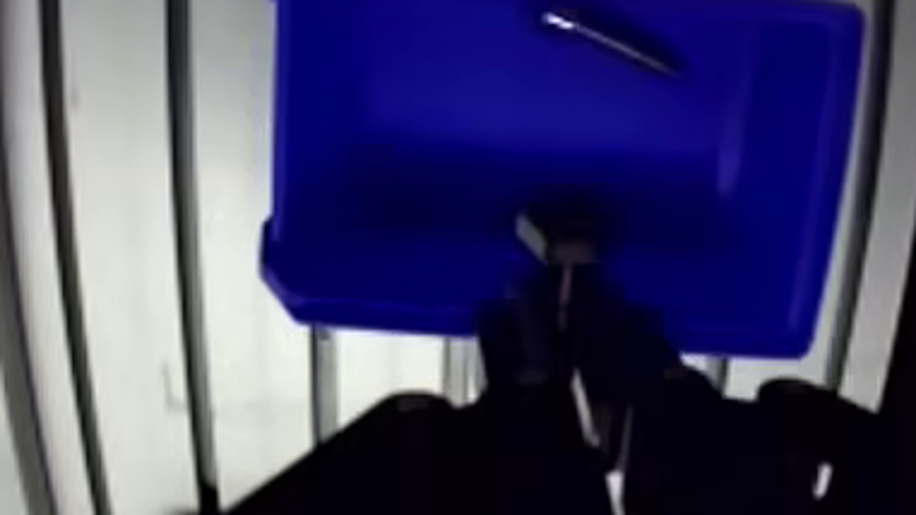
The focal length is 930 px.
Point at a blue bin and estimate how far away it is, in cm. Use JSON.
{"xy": [458, 111], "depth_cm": 31.0}
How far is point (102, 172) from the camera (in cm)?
32.8
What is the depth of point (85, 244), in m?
0.34
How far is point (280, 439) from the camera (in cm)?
35.4
